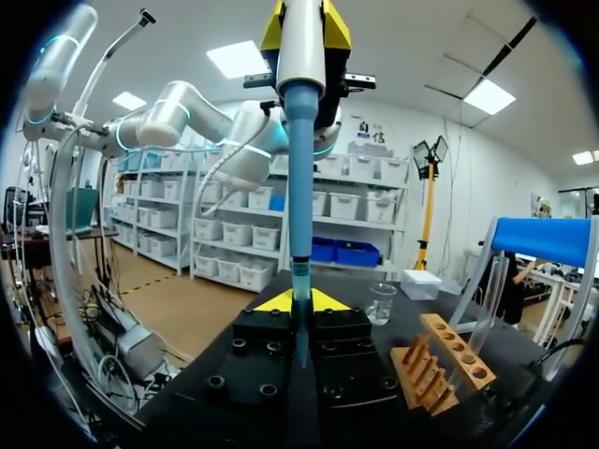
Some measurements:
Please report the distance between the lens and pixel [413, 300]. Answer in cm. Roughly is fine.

approximately 49 cm

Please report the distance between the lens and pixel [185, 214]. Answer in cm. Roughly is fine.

approximately 234 cm

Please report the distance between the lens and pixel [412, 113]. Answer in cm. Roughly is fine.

approximately 219 cm

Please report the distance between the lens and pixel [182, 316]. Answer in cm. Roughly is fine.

approximately 130 cm

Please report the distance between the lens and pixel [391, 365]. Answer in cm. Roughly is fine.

approximately 23 cm

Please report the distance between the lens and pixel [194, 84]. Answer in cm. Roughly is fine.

approximately 210 cm

